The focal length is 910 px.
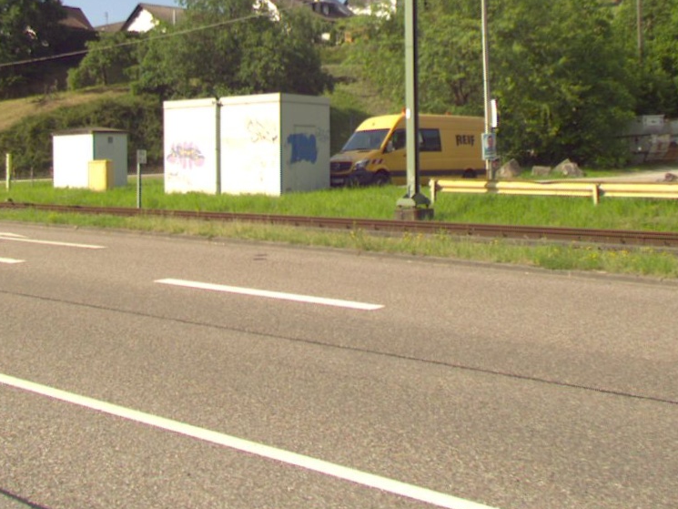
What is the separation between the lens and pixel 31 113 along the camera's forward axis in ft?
221

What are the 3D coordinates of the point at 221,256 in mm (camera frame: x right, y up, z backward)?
(-1727, -20, -13201)

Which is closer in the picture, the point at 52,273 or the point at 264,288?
the point at 264,288

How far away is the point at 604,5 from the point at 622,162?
9.14 metres

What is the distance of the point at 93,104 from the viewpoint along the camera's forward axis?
68798mm

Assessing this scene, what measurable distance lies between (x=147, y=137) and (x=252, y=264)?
187 feet

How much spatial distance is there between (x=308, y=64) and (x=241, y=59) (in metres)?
5.63

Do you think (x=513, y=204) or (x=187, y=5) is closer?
(x=513, y=204)

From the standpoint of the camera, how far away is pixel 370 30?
49.1 m

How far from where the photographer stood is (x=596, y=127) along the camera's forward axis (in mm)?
48912

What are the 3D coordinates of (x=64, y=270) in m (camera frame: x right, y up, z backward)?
(-3.59, -0.22, -11.66)

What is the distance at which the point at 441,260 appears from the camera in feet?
38.7

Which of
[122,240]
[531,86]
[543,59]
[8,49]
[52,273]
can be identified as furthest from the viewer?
[8,49]

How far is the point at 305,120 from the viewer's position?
89.9 ft

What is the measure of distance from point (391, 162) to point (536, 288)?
19010 millimetres

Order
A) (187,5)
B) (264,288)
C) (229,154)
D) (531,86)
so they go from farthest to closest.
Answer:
(187,5), (531,86), (229,154), (264,288)

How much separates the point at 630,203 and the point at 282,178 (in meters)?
10.3

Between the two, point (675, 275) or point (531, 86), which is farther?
point (531, 86)

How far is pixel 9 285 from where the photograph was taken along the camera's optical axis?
10448mm

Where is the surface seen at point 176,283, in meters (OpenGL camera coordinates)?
(-1.92, -0.33, -10.62)

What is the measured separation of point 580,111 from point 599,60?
3.52 m

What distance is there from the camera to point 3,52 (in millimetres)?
73453

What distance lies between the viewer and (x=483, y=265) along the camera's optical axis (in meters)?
11.4
